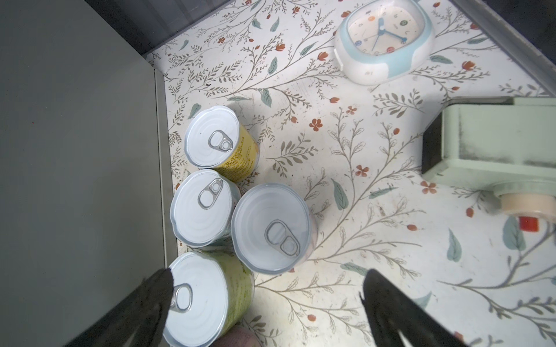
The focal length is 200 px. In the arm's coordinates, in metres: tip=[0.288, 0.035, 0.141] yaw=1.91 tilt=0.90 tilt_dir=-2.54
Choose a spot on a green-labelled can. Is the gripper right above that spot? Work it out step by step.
Green-labelled can: at (198, 297)
Spot straight below the gripper: (294, 269)
Offset right in the picture ≈ -0.089 m
Offset up in the picture ≈ -0.023 m
Picture right, in the arm's axes = (cos(yaw), sin(yaw)) = (cos(1.91), sin(1.91)) = (-0.333, 0.943)
Picture up, in the arm's axes = (-sin(yaw), cos(yaw)) = (-0.943, -0.333)
Move = offset right × picture right + offset up × picture up = -0.089 × (-0.333, 0.943) + (-0.023) × (-0.943, -0.333) = (0.051, -0.076) m
Target = tip + move = (0.288, 0.035) + (0.051, -0.076) = (0.339, -0.041) m
Distance to move = √(0.051² + (-0.076)²) = 0.092 m
Lined up (within 0.02 m)? 0.092 ≥ 0.02, so no
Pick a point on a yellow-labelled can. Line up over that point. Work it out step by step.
Yellow-labelled can: at (213, 136)
Spot straight below the gripper: (294, 269)
Offset right in the picture ≈ -0.086 m
Offset up in the picture ≈ 0.130 m
Picture right, in the arm's axes = (cos(yaw), sin(yaw)) = (cos(1.91), sin(1.91)) = (-0.333, 0.943)
Picture up, in the arm's axes = (-sin(yaw), cos(yaw)) = (-0.943, -0.333)
Move = offset right × picture right + offset up × picture up = -0.086 × (-0.333, 0.943) + 0.130 × (-0.943, -0.333) = (-0.094, -0.124) m
Target = tip + move = (0.288, 0.035) + (-0.094, -0.124) = (0.194, -0.089) m
Distance to move = √((-0.094)² + (-0.124)²) = 0.156 m
Lined up before moving (within 0.02 m)? 0.156 ≥ 0.02, so no
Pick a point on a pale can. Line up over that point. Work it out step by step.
Pale can: at (203, 207)
Spot straight below the gripper: (294, 269)
Offset right in the picture ≈ -0.092 m
Offset up in the picture ≈ 0.054 m
Picture right, in the arm's axes = (cos(yaw), sin(yaw)) = (cos(1.91), sin(1.91)) = (-0.333, 0.943)
Picture up, in the arm's axes = (-sin(yaw), cos(yaw)) = (-0.943, -0.333)
Move = offset right × picture right + offset up × picture up = -0.092 × (-0.333, 0.943) + 0.054 × (-0.943, -0.333) = (-0.020, -0.105) m
Target = tip + move = (0.288, 0.035) + (-0.020, -0.105) = (0.268, -0.070) m
Distance to move = √((-0.020)² + (-0.105)²) = 0.107 m
Lined up before moving (within 0.02 m)? 0.107 ≥ 0.02, so no
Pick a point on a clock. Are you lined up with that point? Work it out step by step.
Clock: at (385, 39)
Spot straight below the gripper: (294, 269)
Offset right in the picture ≈ 0.120 m
Offset up in the picture ≈ 0.229 m
Picture right, in the arm's axes = (cos(yaw), sin(yaw)) = (cos(1.91), sin(1.91)) = (-0.333, 0.943)
Picture up, in the arm's axes = (-sin(yaw), cos(yaw)) = (-0.943, -0.333)
Move = offset right × picture right + offset up × picture up = 0.120 × (-0.333, 0.943) + 0.229 × (-0.943, -0.333) = (-0.256, 0.037) m
Target = tip + move = (0.288, 0.035) + (-0.256, 0.037) = (0.032, 0.072) m
Distance to move = √((-0.256)² + 0.037²) = 0.259 m
Lined up (within 0.02 m)? 0.259 ≥ 0.02, so no
